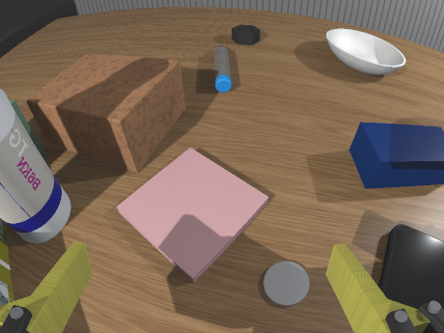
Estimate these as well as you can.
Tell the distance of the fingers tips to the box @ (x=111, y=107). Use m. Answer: Approximately 0.117 m.
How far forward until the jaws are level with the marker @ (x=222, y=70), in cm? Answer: Approximately 18.5 cm.
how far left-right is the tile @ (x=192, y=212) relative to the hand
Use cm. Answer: Left: 1.0 cm.
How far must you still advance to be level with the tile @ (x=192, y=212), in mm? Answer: Approximately 59 mm.
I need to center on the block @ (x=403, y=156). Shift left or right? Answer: Right.
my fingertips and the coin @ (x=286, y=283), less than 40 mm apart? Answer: No.
